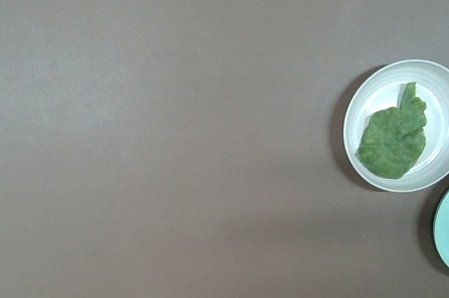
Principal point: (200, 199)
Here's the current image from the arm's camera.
How is the lettuce positioned relative to the camera? Give its x, y, z in cm, where the axes are x right, y down, z forward.

[29.7, -9.8, 58.9]

